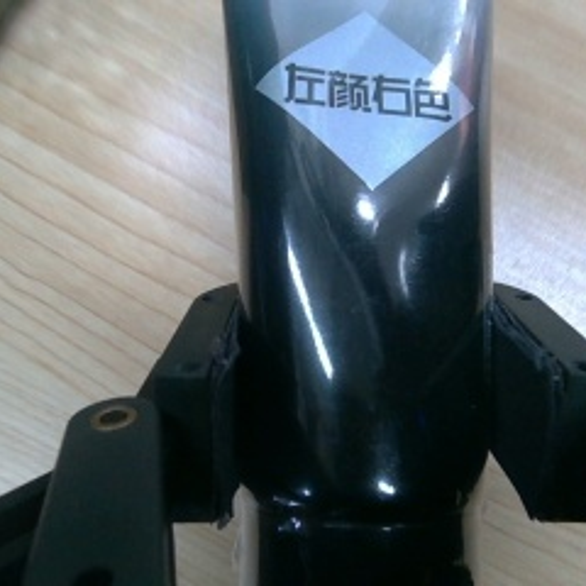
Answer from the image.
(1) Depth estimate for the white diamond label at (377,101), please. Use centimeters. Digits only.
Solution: 7.4
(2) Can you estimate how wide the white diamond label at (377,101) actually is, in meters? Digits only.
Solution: 0.022
